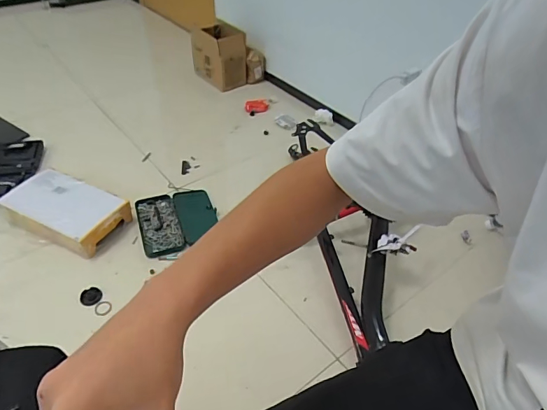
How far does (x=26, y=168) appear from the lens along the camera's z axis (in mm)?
1437

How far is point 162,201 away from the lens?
4.470 ft

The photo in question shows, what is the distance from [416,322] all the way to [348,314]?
20.9cm

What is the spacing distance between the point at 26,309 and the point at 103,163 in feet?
2.063

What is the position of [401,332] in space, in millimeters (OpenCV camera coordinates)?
(340, 340, 1085)

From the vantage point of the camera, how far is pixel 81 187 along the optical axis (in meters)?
1.278

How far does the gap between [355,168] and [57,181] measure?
3.858ft

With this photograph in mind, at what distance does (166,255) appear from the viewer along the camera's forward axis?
1212 millimetres

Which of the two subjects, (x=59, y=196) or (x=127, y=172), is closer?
(x=59, y=196)

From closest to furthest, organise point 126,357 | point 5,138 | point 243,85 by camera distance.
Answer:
point 126,357, point 5,138, point 243,85

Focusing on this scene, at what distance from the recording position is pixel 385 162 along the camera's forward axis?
0.338 meters

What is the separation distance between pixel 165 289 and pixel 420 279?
105.6 centimetres

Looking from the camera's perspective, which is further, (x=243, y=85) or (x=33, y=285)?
(x=243, y=85)

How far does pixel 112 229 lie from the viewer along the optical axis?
1223mm

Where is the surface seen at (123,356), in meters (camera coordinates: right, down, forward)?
(-0.096, 0.097, 0.260)

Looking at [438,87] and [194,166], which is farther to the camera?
[194,166]

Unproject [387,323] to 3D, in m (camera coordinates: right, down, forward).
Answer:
(0.306, 0.319, 1.097)

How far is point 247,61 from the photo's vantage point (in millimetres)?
1967

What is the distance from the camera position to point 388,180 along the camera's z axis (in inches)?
13.56

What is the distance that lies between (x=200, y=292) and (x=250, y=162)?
1319 millimetres

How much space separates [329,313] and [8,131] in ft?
4.602

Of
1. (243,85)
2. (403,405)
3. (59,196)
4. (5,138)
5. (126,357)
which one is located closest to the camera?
(126,357)

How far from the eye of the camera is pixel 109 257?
3.872ft
